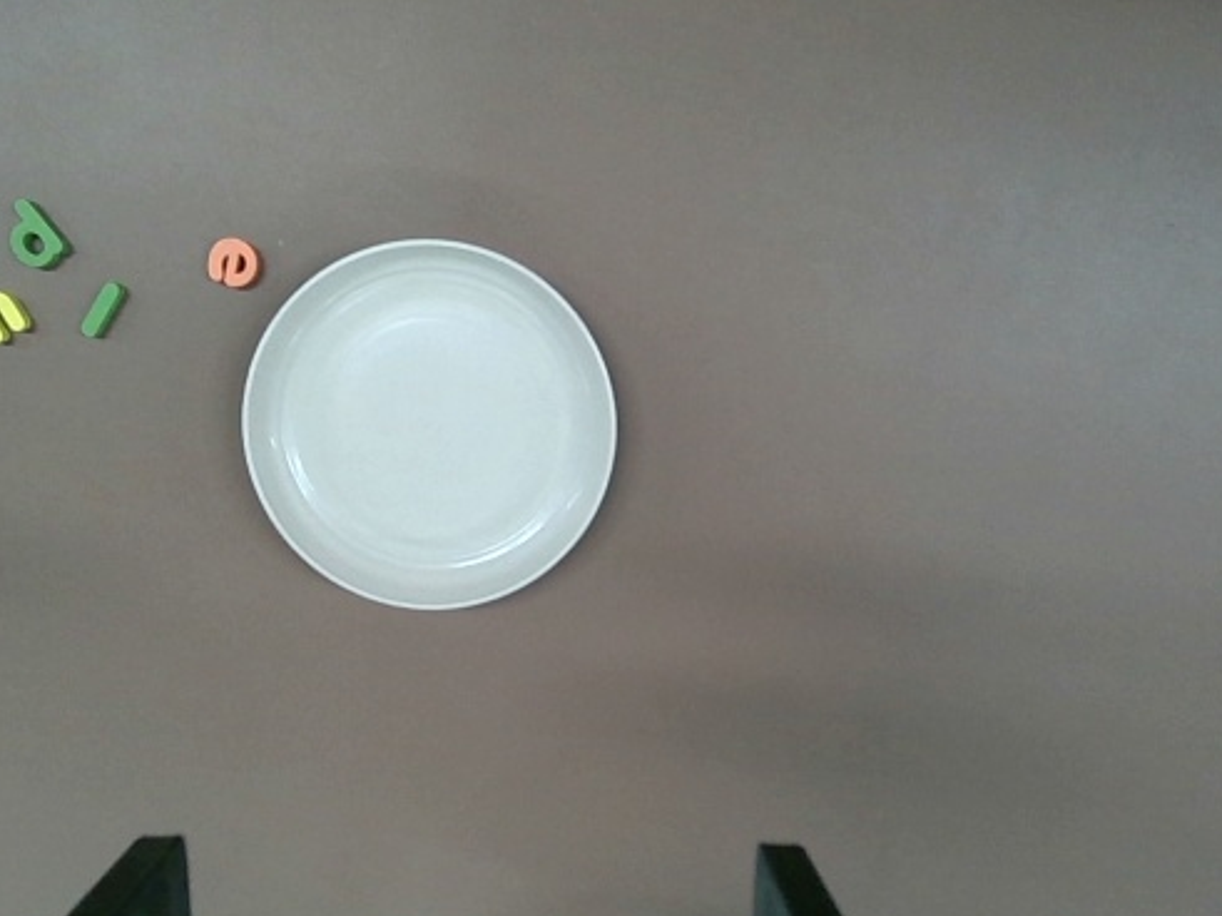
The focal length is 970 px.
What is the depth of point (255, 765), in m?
0.581
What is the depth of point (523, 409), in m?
0.530
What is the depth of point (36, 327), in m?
0.522
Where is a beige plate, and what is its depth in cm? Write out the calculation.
Location: (426, 421)
Edge pixels: (242, 424), (618, 424)
Span in pixels = 618 - 242 = 376 px
True span ≈ 20.1 cm
Depth = focal length * true span / span in pixels = 970 * 20.1 / 376 = 51.9 cm
